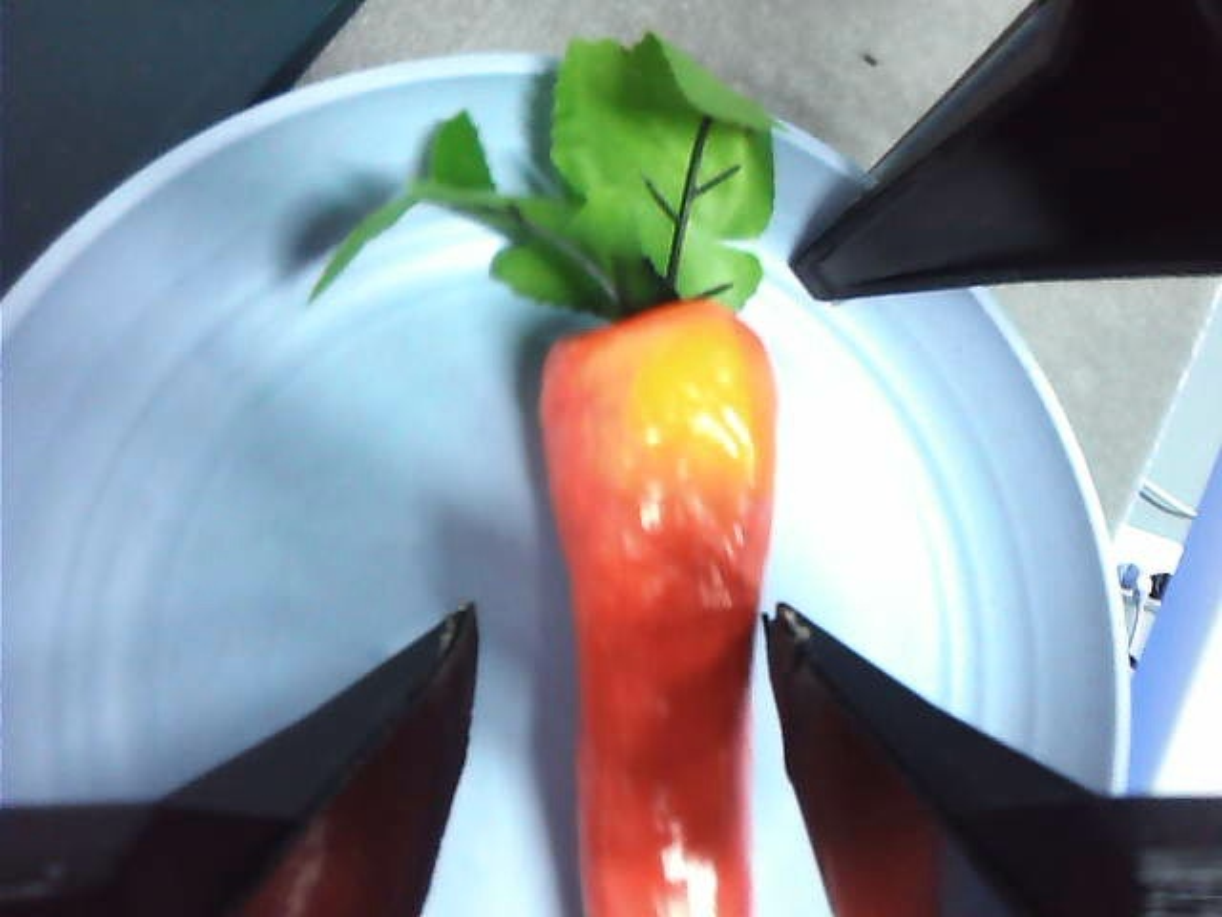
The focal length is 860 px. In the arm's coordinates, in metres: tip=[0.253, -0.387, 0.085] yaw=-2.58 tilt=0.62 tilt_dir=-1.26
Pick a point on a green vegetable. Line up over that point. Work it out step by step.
Green vegetable: pixel (659, 151)
Spot straight below the gripper: (615, 637)
Offset right in the image: about 0.010 m
Offset up in the image: about 0.095 m
Image right, in the arm's axes = (cos(yaw), sin(yaw)) = (cos(-2.58), sin(-2.58)) = (-0.846, -0.533)
Image up, in the arm's axes = (-sin(yaw), cos(yaw)) = (0.533, -0.846)
Move = offset right * image right + offset up * image up = 0.010 * (-0.846, -0.533) + 0.095 * (0.533, -0.846) = (0.042, -0.086) m
New position = tip + move = (0.253, -0.387) + (0.042, -0.086) = (0.295, -0.473) m
Distance to move = sqrt(0.042^2 + (-0.086)^2) = 0.096 m
Lined up before the move (within 0.02 m)? 0.096 >= 0.02, so no
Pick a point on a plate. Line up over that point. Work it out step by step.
Plate: pixel (260, 482)
Spot straight below the gripper: (615, 637)
Offset right in the image: about -0.062 m
Offset up in the image: about 0.028 m
Image right, in the arm's axes = (cos(yaw), sin(yaw)) = (cos(-2.58), sin(-2.58)) = (-0.846, -0.533)
Image up, in the arm's axes = (-sin(yaw), cos(yaw)) = (0.533, -0.846)
Move = offset right * image right + offset up * image up = -0.062 * (-0.846, -0.533) + 0.028 * (0.533, -0.846) = (0.067, 0.009) m
New position = tip + move = (0.253, -0.387) + (0.067, 0.009) = (0.320, -0.378) m
Distance to move = sqrt(0.067^2 + 0.009^2) = 0.068 m
Lined up before the move (within 0.02 m)? 0.068 >= 0.02, so no
